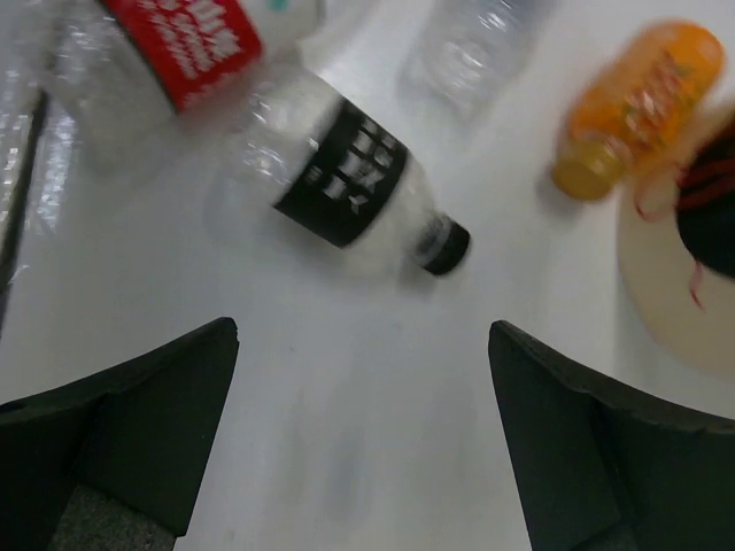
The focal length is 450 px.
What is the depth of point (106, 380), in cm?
9.1
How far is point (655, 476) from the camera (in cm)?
5.9
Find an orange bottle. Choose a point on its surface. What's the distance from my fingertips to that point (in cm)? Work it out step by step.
Where the fingertips would meet: pixel (359, 330), depth: about 14.9 cm
Orange bottle: pixel (626, 119), depth: about 26.4 cm
Forward = object depth - fingertip depth = 26.4 - 14.9 = 11.5 cm
Right of the fingertips: about 15.3 cm
Down from the fingertips: about -10.9 cm
Straight-line distance = sqrt(forward^2 + right^2 + down^2) = sqrt(11.5^2 + 15.3^2 + (-10.9)^2) = 22.0 cm
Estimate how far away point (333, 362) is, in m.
0.252
